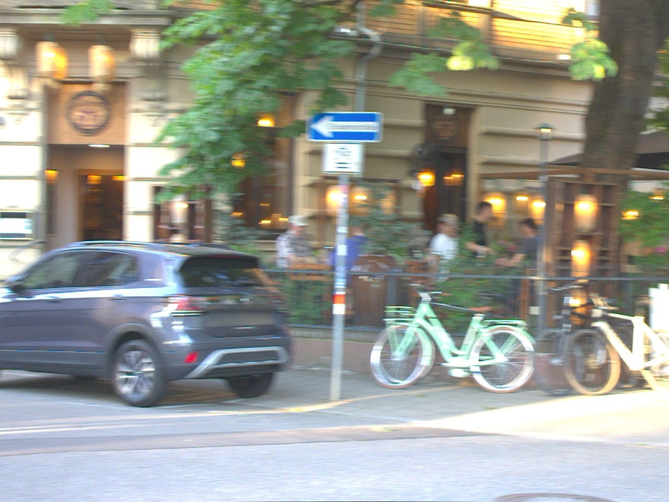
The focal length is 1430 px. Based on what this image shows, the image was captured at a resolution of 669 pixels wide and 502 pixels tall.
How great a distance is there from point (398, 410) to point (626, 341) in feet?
9.24

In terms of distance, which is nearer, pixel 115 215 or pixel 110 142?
pixel 110 142

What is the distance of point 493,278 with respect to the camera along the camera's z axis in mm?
15598

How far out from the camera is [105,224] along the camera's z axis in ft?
87.6

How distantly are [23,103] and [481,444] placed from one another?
10876 millimetres

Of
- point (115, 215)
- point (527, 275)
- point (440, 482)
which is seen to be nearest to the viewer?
point (440, 482)

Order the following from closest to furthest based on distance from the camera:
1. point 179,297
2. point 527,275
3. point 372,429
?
point 372,429 → point 179,297 → point 527,275

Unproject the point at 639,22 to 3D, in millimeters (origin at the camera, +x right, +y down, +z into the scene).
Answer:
(3695, -2742, 17276)

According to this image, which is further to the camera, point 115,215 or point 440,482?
point 115,215

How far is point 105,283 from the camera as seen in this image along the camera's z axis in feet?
46.4

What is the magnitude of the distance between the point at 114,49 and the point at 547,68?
786 centimetres

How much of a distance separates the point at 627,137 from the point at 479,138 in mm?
5800

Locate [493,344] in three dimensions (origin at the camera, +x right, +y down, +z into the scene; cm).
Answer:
(169, 99, 1521)

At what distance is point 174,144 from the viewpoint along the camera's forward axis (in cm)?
1684

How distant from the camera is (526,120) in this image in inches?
942

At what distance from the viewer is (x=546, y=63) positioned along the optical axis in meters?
23.9

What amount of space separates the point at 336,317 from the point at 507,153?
24.9 feet

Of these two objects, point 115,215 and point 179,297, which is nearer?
point 179,297

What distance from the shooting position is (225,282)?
1390cm

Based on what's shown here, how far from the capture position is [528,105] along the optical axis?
943 inches

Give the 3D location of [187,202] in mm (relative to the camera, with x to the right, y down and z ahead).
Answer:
(-1852, -607, 18058)

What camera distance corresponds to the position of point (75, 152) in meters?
22.4

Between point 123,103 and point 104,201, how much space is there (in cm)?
621
